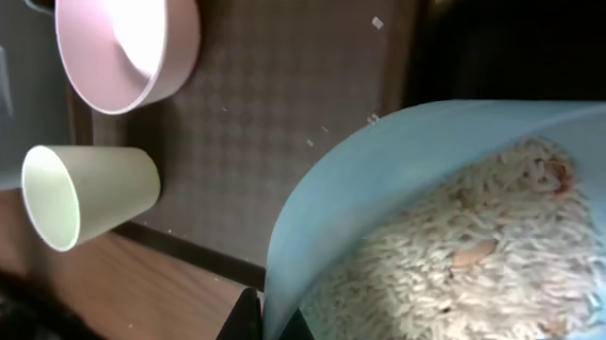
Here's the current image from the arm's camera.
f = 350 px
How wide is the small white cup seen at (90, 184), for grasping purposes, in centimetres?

7.0

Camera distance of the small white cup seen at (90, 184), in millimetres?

241

